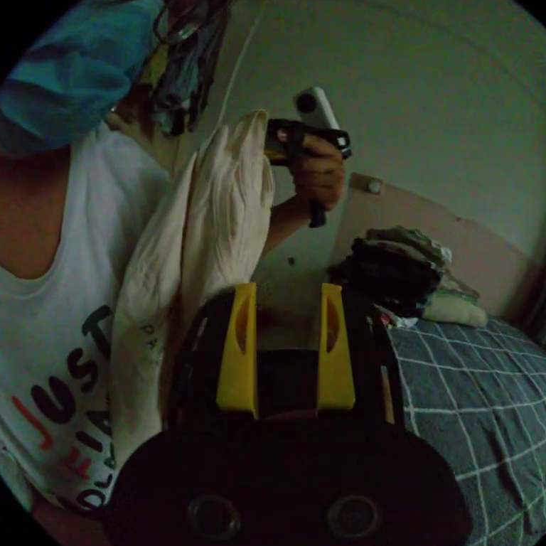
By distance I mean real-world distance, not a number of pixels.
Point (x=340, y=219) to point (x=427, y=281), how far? 73.2 cm
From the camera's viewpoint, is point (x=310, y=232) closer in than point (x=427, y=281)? no
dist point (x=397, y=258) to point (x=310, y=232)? 68.8 cm
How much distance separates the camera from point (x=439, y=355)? 56.2 cm
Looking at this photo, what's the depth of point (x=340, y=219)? 121.3 cm
